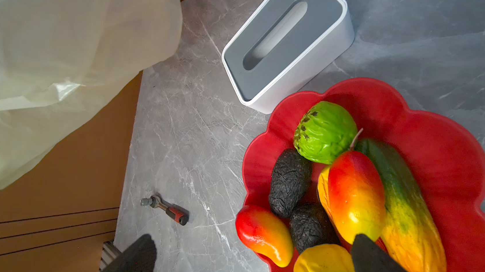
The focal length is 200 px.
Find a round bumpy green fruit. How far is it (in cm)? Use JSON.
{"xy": [327, 128], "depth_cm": 20.1}
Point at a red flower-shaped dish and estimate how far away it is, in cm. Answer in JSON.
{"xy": [442, 153], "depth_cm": 18.1}
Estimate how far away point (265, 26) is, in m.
0.296
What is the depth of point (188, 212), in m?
0.421
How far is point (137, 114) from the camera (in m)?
0.634
